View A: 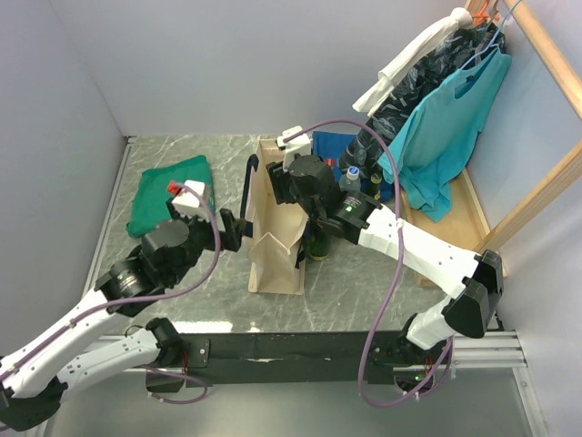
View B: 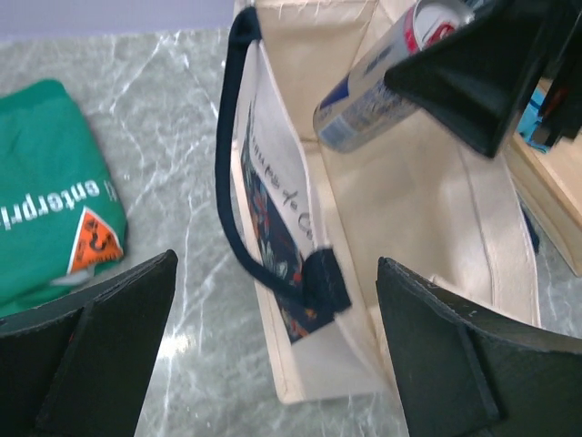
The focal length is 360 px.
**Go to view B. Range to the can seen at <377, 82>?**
8.7 in

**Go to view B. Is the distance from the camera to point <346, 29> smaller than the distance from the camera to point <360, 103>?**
no

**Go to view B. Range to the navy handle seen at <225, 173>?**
13.1 in

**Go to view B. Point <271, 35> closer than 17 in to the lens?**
yes

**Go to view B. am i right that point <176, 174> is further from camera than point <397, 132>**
yes

